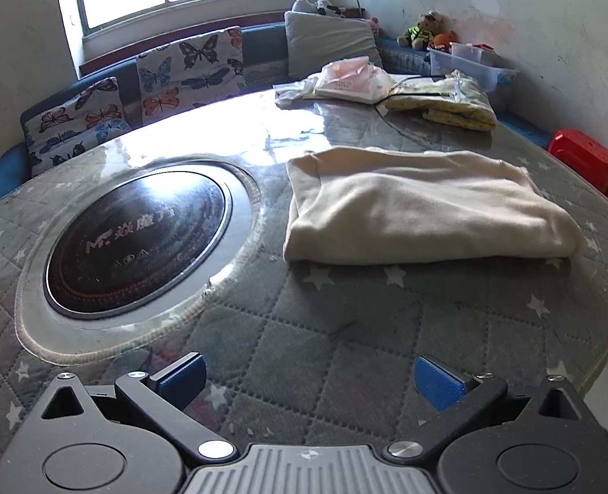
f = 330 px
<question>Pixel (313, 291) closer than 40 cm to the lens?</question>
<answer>Yes.</answer>
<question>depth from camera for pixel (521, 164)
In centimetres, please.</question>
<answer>Its depth is about 37.8 cm.</answer>
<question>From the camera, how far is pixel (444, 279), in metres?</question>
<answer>Pixel (444, 279) sits about 0.241 m away.</answer>
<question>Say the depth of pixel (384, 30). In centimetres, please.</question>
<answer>200.9 cm from the camera.</answer>
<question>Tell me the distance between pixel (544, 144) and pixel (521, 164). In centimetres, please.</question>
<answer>About 111.8 cm.</answer>
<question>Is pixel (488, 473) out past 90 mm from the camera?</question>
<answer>No.</answer>
